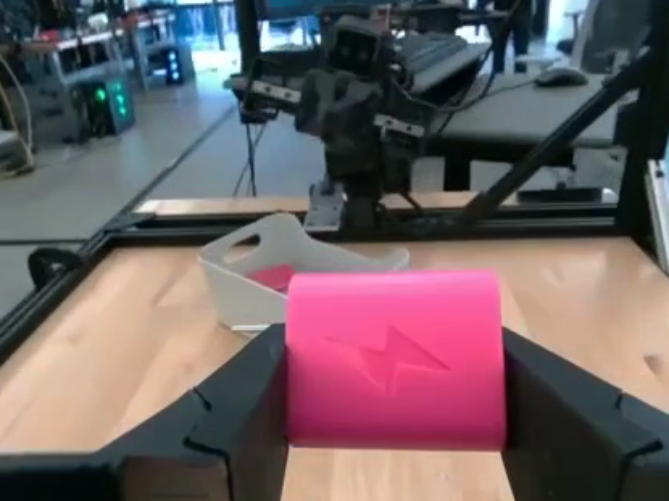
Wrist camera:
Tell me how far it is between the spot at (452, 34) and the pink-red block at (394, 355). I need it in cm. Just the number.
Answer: 148.3
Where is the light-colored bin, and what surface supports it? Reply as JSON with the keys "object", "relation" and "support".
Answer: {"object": "light-colored bin", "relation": "on", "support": "wooden table"}
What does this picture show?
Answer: A gripper holds a bright pink block with a lightning-bolt mark above a wooden table, with a light-colored bin, a black frame and a workspace with desks behind it.
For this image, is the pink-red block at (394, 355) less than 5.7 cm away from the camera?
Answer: no
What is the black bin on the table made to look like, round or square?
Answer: The bin is white or light grey, not black.
